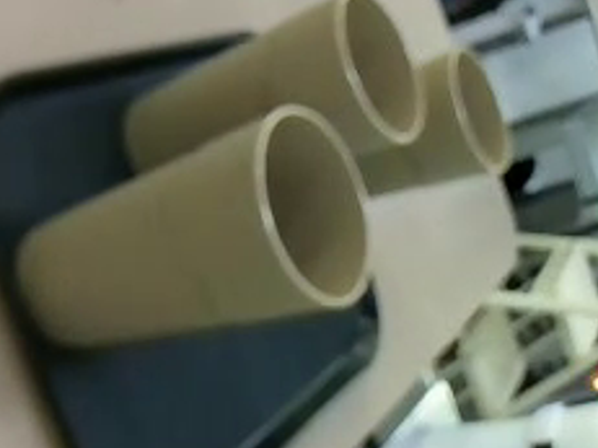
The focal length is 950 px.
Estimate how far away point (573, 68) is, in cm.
315.6
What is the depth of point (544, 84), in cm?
320.0
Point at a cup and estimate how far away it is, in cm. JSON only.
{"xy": [244, 231], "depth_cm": 36.7}
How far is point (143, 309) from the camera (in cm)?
41.3
